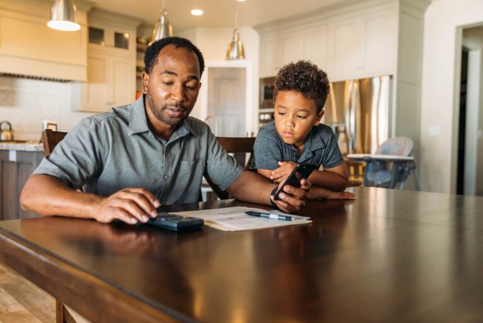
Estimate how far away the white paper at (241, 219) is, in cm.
96.5
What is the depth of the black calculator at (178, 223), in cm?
83.4
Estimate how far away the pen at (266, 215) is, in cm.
100.6
